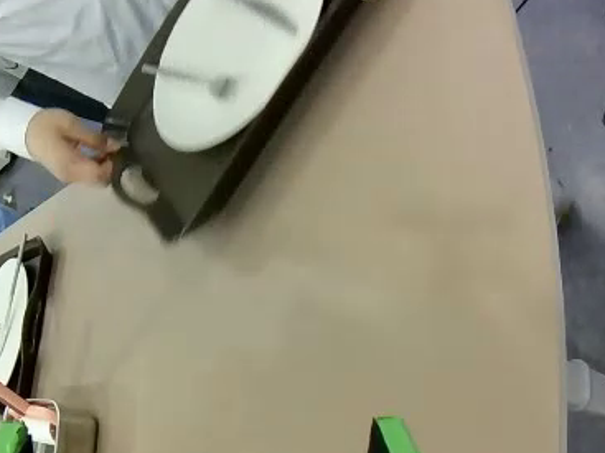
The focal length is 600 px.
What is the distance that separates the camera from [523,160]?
378 millimetres

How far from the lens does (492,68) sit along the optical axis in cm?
41.6

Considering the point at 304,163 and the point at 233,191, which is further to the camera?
the point at 233,191

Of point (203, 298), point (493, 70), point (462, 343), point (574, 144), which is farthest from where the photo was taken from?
point (574, 144)

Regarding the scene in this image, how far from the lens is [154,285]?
633 millimetres

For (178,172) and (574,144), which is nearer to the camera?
(178,172)

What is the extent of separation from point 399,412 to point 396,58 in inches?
11.05

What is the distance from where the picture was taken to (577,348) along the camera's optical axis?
1.094 metres

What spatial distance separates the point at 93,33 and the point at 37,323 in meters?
0.429

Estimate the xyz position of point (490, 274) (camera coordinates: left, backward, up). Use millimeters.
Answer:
(-120, -370, -29)

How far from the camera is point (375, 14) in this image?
521 millimetres

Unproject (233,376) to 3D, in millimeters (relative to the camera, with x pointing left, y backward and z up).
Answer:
(58, -503, -129)

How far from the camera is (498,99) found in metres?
0.404

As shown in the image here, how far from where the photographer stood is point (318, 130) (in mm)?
525

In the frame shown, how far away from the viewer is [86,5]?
698 millimetres

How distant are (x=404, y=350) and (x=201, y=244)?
0.271m

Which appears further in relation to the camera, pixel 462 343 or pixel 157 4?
pixel 157 4

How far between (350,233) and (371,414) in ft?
0.460

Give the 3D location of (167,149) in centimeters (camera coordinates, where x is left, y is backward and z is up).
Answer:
(14.4, -63.3, 8.5)

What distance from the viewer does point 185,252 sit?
61.1cm

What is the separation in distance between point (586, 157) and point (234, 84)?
0.929 m

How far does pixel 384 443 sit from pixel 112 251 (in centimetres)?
65.6

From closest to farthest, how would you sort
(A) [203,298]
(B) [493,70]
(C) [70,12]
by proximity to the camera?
(B) [493,70], (A) [203,298], (C) [70,12]
